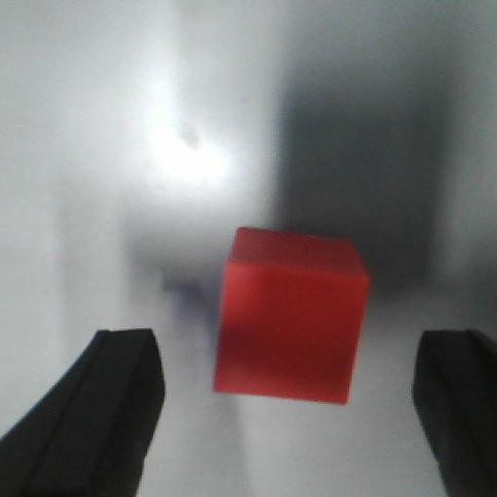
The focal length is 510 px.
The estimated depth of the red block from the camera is 0.126 meters.
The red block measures 0.034 meters across.
